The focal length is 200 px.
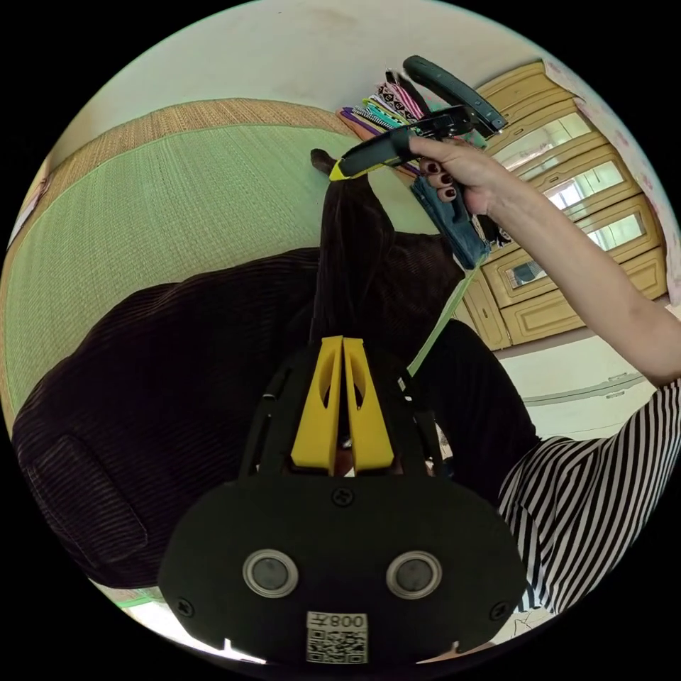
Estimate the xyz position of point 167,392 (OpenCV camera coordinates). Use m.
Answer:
(-0.229, 0.057, 0.195)

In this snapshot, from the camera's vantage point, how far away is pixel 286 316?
28.6cm

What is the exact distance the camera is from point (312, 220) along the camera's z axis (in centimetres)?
40.9

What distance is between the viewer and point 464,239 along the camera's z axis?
2.739ft

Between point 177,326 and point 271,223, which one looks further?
point 271,223

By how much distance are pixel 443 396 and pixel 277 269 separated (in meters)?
0.55

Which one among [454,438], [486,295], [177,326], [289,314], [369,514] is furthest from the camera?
[486,295]

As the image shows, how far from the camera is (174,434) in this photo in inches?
7.39

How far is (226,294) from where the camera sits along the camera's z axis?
0.23 metres

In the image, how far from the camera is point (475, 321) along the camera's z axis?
200.6 cm

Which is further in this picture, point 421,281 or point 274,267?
point 421,281

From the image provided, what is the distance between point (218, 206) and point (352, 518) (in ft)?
1.60

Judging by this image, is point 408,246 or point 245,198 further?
point 408,246

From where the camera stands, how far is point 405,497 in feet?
0.15

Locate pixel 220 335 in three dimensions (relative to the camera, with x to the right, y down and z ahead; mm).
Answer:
(-164, -18, 237)

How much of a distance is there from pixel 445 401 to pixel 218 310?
60.4 centimetres

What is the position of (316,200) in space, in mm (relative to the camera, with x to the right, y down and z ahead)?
(-71, -381, 431)

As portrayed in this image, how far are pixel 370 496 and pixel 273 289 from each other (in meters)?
0.27

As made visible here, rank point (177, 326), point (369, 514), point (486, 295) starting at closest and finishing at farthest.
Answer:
point (369, 514) < point (177, 326) < point (486, 295)

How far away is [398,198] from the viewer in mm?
664

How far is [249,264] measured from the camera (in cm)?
24.2

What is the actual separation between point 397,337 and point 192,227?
45.8cm
